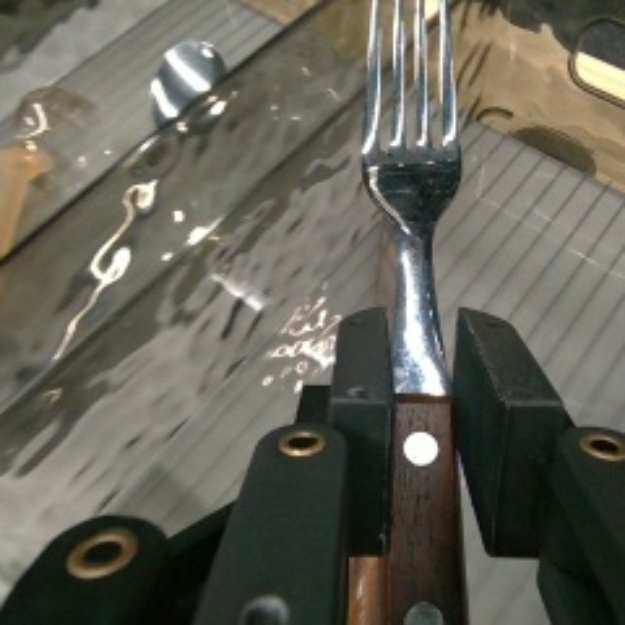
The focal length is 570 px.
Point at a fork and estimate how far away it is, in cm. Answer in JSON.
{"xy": [407, 162], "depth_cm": 13.3}
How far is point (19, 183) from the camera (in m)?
0.242
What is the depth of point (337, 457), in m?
0.067
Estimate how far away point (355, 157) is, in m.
0.197
